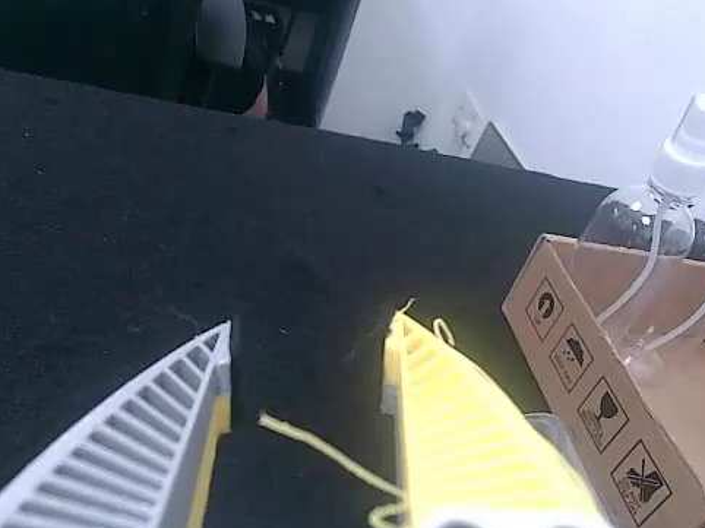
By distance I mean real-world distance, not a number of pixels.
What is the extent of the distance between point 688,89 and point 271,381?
3.246 ft

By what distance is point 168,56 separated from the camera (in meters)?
0.716

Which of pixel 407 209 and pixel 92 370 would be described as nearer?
pixel 92 370

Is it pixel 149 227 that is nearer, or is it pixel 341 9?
pixel 149 227

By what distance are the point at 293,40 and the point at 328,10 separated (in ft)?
0.386

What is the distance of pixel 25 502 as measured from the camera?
8.4 centimetres

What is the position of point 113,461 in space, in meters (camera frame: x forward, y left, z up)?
(0.093, 0.033, -0.027)

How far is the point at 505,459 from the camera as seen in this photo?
0.099 meters

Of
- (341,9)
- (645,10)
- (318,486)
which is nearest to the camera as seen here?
(318,486)

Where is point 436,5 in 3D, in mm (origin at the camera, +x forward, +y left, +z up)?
(1738, -222, 682)

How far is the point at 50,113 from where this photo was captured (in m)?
0.450

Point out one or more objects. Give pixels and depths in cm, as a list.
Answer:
- cardboard box (590, 394): 34.3 cm

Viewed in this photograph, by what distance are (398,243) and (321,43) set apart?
1389 mm

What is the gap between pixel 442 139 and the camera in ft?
5.929

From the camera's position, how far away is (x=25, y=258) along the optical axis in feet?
1.115

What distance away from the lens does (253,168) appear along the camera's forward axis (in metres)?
0.467

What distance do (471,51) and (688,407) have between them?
1441mm

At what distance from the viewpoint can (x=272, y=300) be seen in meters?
0.365
